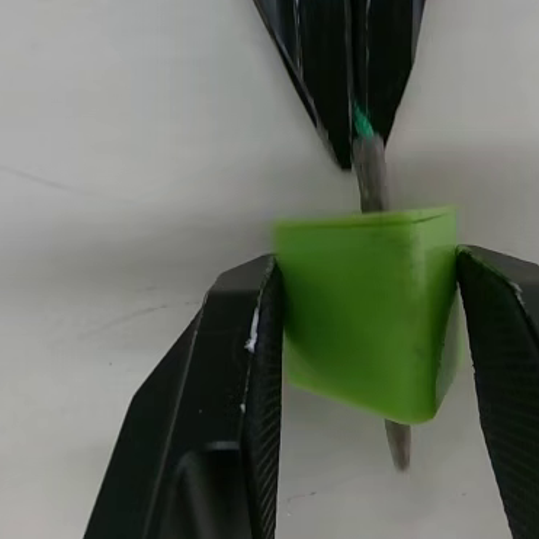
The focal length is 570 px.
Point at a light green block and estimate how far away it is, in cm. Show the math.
Pixel: (369, 276)
Edges: (364, 213), (376, 412)
Span in pixels = sqrt((376 - 364)**2 + (412 - 213)**2) = 199 px
Actual span ~ 3.1 cm
Depth = focal length * actual span / span in pixels = 570 * 3.1 / 199 = 8.9 cm
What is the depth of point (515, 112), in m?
0.105
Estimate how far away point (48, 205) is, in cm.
10.2
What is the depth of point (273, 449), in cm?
7.6
